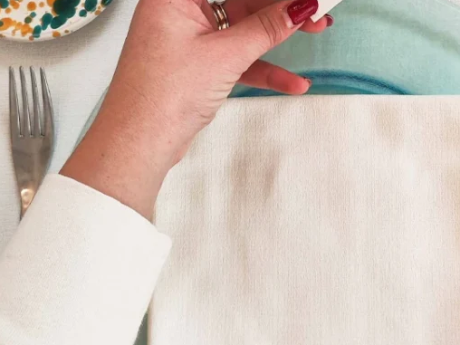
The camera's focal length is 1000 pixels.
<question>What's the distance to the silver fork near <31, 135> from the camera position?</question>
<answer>625 mm</answer>
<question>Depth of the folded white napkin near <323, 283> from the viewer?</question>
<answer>566 mm</answer>
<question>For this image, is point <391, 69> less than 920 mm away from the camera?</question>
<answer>yep</answer>
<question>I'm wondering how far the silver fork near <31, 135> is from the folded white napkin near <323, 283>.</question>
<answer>208 mm</answer>
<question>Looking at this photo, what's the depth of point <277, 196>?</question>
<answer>575 mm</answer>
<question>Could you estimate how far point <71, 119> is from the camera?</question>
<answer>631 mm</answer>
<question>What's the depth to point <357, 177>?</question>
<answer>574 mm</answer>
